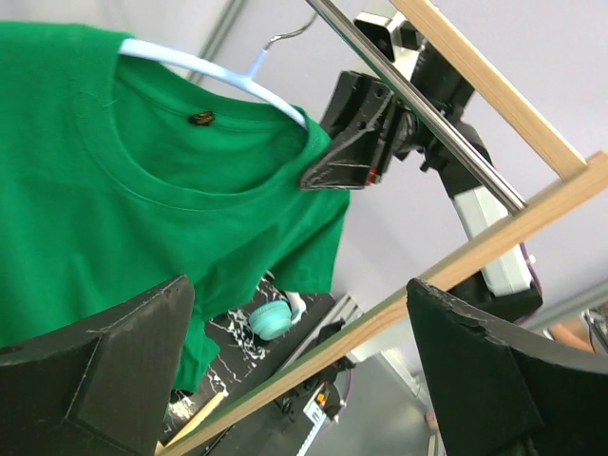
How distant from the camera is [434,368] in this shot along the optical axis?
118mm

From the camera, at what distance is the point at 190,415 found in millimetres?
574

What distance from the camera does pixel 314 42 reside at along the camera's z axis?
34.25 inches

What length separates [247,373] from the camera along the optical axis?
2.244ft

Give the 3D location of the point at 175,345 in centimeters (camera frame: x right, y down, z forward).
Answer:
(-4.4, 3.8, 12.4)

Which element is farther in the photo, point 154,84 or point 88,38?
point 154,84

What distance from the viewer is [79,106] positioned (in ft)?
0.787

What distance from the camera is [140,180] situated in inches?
10.91

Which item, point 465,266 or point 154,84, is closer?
point 465,266

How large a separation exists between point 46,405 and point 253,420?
0.646 m

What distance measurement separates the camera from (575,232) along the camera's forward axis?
0.744 meters

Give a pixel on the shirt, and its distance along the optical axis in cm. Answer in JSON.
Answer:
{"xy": [142, 190], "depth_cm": 28.4}

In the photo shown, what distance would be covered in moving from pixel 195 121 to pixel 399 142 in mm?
197

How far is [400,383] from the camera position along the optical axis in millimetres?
944

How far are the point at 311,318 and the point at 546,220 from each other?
73.0 cm

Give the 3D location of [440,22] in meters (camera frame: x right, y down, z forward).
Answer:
(0.072, -0.111, 0.194)

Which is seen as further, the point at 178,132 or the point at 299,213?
the point at 299,213

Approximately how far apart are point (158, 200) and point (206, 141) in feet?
0.201
